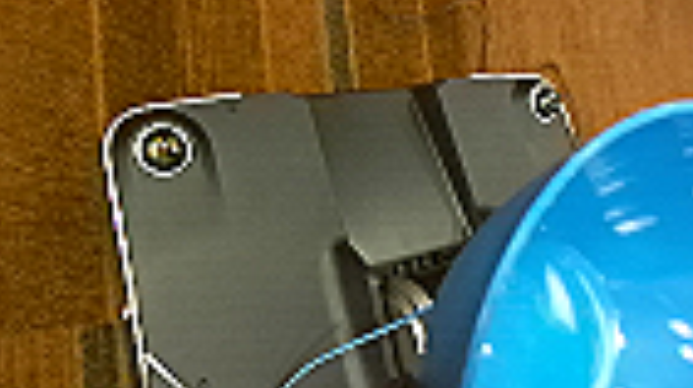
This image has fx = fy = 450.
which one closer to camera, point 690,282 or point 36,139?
Point 690,282
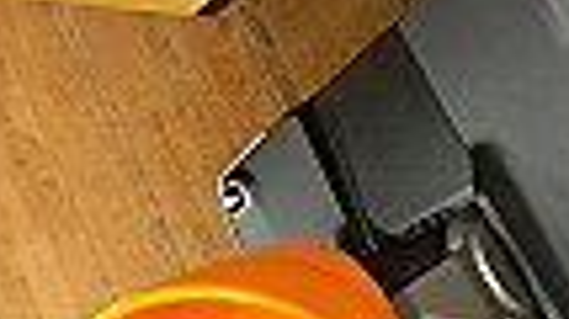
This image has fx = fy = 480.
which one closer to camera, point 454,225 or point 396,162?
Point 454,225
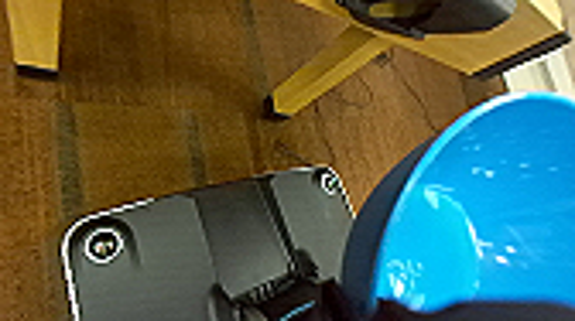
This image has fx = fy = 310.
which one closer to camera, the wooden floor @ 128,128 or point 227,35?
The wooden floor @ 128,128
